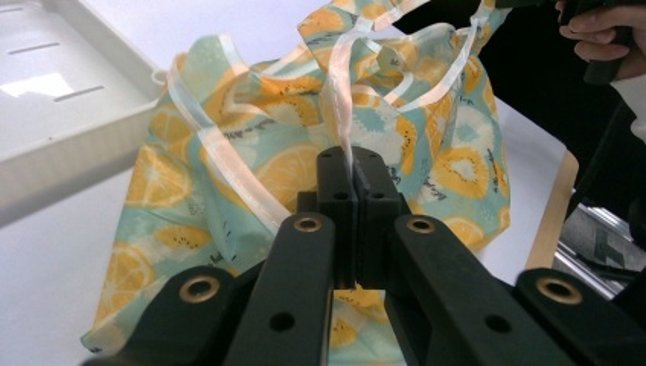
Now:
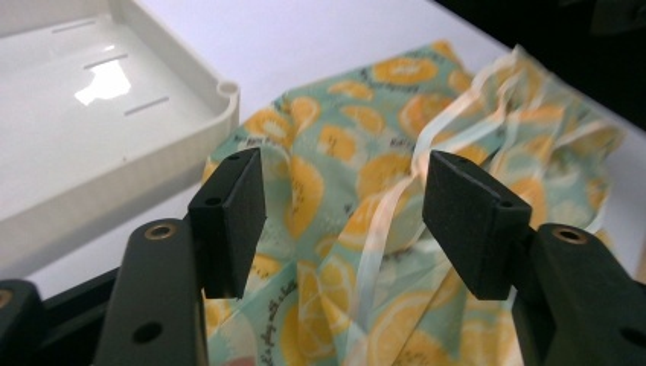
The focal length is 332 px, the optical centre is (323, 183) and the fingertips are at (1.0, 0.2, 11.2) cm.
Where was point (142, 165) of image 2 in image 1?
[70, 144]
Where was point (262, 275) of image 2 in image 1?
[192, 245]
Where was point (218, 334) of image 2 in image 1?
[141, 296]
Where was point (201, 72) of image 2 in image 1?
[136, 61]
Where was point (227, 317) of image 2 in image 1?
[152, 282]
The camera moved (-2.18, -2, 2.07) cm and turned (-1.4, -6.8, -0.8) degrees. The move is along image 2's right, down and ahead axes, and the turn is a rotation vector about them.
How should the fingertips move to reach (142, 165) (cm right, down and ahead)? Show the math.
In image 1: (70, 144)
Lens distortion: small
Without the rotation = (70, 144) rotated by (1.4, 6.8, 0.8) degrees = (127, 136)
Parallax in y = 136 - 165 = -29 px
Pixels from centre = 136 - 183 = -47 px
Depth = (focal length * move down - pixels from centre * move ahead) / parallax = (332 * (-2) - (-47) * 2.07) / (-29) = (-664 - (-97.29)) / (-29) = -566.71 / (-29) = 19.5 cm
Right of the camera = (x - centre x) * depth / focal length = (142 - 323) * 19.5 / 332 = -10.6 cm
Down from the camera = (y - centre y) * depth / focal length = (165 - 183) * 19.5 / 332 = -1.1 cm
Offset = (right, down, depth) - fingertips = (-10.6, -1.1, 19.5) - (1.0, 0.2, 11.2) = (-11.6, -1.3, 8.3) cm
Would closing now pinch that exact spot? no
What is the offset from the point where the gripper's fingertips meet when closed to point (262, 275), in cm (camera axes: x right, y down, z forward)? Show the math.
In image 1: (192, 245)
Lens distortion: small
Without the rotation = (192, 245) rotated by (1.4, 6.8, 0.8) degrees = (235, 233)
Parallax in y = 233 - 275 = -42 px
Pixels from centre = 233 - 183 = 50 px
Depth = (focal length * move down - pixels from centre * move ahead) / parallax = (332 * (-2) - 50 * 2.07) / (-42) = (-664 - 103.5) / (-42) = -767.5 / (-42) = 18.3 cm
Right of the camera = (x - centre x) * depth / focal length = (262 - 323) * 18.3 / 332 = -3.4 cm
Down from the camera = (y - centre y) * depth / focal length = (275 - 183) * 18.3 / 332 = 5.1 cm
Offset = (right, down, depth) - fingertips = (-3.4, 5.1, 18.3) - (1.0, 0.2, 11.2) = (-4.4, 4.9, 7.1) cm
Would closing now pinch that exact spot? no
